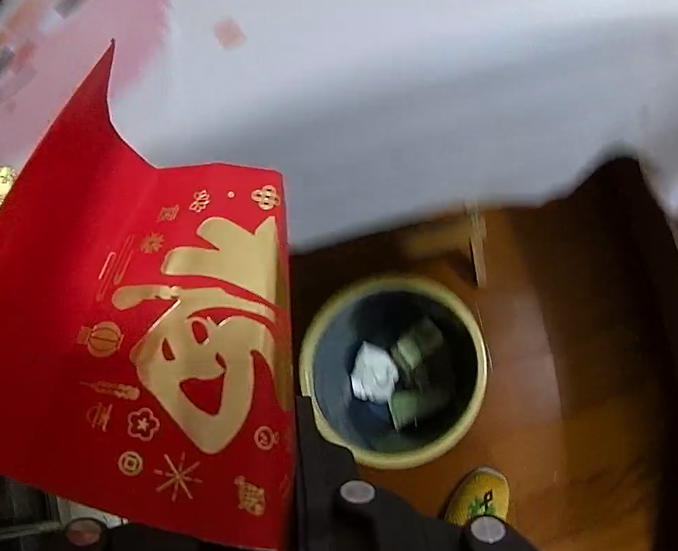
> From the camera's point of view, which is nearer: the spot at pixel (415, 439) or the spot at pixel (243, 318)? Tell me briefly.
The spot at pixel (243, 318) is the nearer one.
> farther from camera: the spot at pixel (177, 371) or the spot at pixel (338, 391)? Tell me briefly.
It's the spot at pixel (338, 391).
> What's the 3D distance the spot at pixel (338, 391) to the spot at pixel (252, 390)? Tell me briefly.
Roughly 59.2cm.
